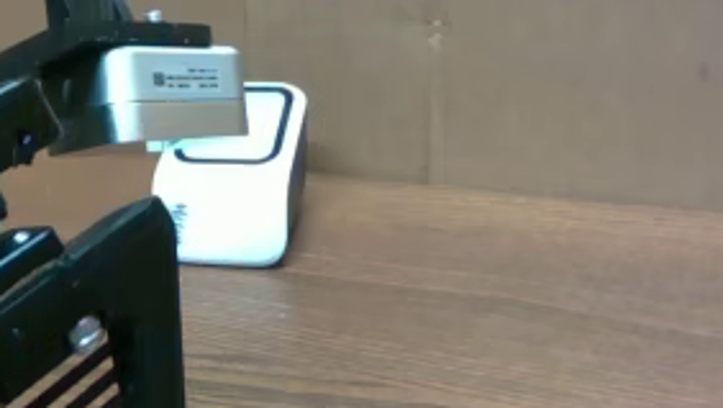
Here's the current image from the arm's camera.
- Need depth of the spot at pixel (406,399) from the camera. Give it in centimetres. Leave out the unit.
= 41.6
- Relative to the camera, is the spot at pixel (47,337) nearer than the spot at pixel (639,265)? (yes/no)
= yes
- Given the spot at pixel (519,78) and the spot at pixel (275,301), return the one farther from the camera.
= spot at pixel (519,78)
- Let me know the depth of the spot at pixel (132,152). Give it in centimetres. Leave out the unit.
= 72.9
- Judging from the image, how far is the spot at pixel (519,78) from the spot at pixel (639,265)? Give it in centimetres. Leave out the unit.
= 15.6
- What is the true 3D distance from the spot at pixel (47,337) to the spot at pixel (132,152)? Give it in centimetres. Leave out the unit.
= 60.5
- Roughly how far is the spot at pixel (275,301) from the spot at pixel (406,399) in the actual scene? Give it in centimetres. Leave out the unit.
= 11.8
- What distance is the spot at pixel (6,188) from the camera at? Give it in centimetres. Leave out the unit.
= 65.9
